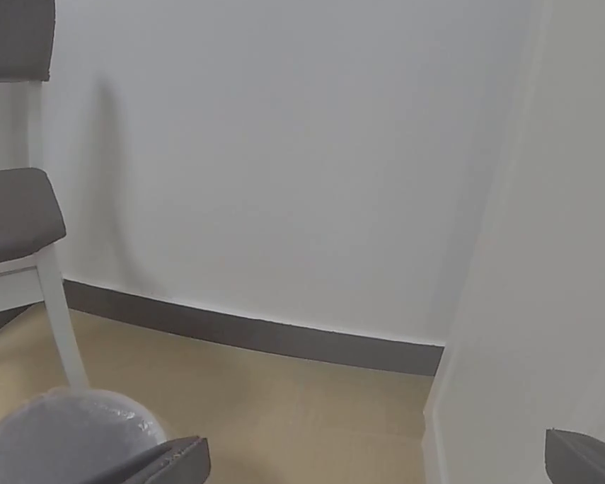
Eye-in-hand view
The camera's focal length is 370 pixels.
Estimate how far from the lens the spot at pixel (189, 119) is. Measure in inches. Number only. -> 28.2
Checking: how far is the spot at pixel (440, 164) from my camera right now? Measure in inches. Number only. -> 25.6
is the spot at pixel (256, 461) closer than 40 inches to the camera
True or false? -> true
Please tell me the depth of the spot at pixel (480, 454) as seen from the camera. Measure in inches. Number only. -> 12.8
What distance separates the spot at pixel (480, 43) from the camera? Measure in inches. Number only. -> 21.9
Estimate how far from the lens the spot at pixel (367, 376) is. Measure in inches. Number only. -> 32.3
